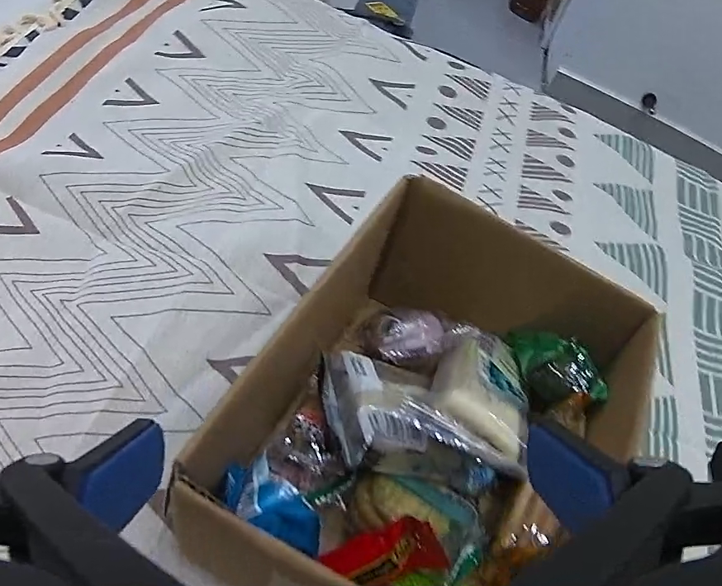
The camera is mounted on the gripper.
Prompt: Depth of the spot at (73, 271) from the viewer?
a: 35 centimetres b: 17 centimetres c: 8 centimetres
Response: a

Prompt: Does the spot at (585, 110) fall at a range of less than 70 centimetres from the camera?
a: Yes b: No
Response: b

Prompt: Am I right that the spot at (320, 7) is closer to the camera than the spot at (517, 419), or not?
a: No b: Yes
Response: a

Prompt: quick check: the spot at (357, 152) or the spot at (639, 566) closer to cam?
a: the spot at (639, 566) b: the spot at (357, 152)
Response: a

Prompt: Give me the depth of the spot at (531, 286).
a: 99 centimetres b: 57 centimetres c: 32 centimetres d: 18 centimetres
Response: c

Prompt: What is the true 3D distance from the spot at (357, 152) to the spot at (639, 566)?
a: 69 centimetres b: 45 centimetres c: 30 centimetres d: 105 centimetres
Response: b

